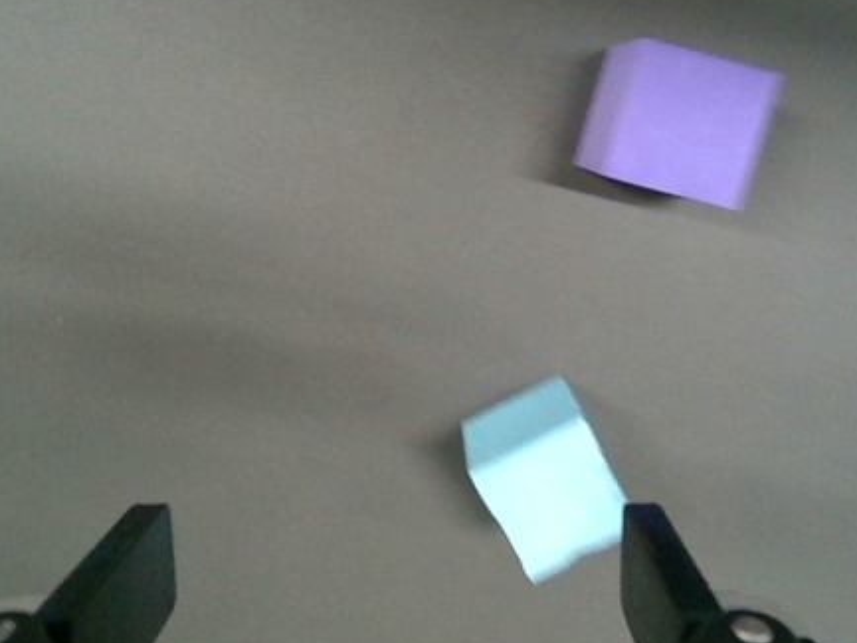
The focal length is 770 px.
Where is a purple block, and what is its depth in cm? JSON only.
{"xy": [679, 117], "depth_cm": 32.5}
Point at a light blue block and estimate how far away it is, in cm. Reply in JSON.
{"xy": [539, 469], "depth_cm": 35.3}
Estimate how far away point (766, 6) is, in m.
0.37
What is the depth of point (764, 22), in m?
0.38
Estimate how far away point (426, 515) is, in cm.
42.1
